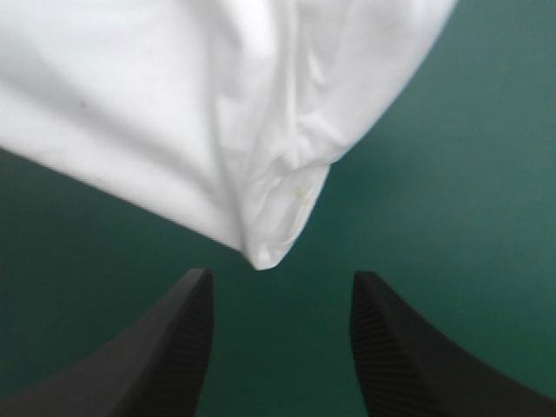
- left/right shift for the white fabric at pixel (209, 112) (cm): 3.1 left
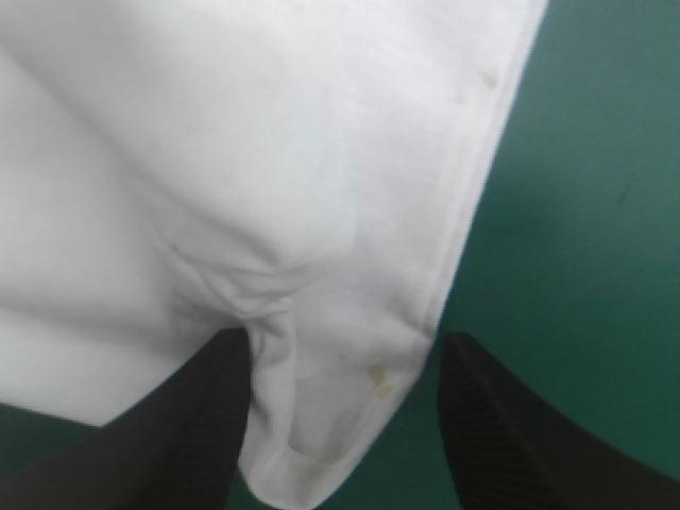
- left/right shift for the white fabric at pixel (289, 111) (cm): 1.1 left
